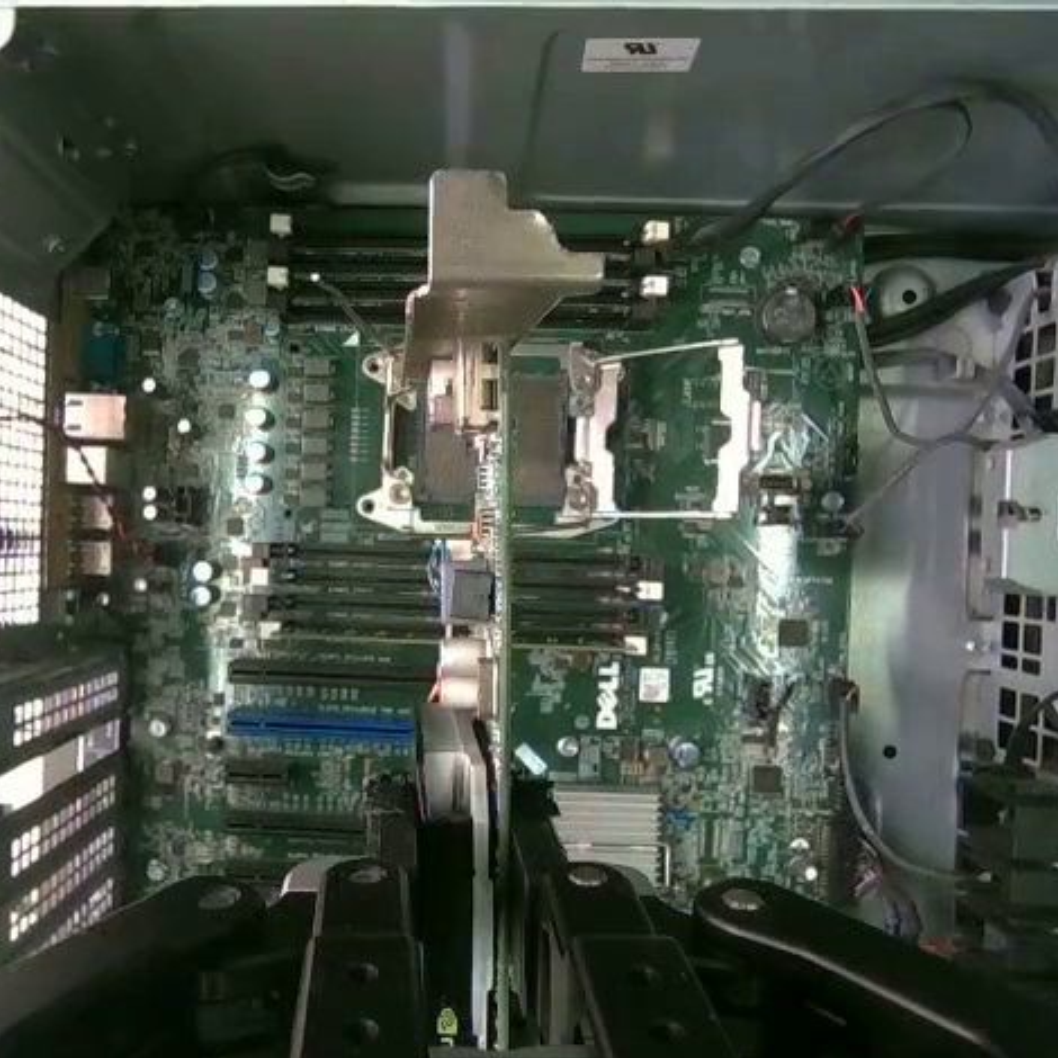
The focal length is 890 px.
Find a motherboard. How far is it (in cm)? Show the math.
Position in the image: (667, 478)
Edge pixels: (76, 548), (848, 560)
Size in the image = sqrt((848 - 76)^2 + (560 - 548)^2) = 772 px
Physical size: about 30.1 cm
Distance = focal length * physical size / size in the image = 890 * 30.1 / 772 = 34.7 cm
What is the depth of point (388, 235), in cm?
35.1
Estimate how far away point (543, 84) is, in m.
0.259
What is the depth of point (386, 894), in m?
0.102
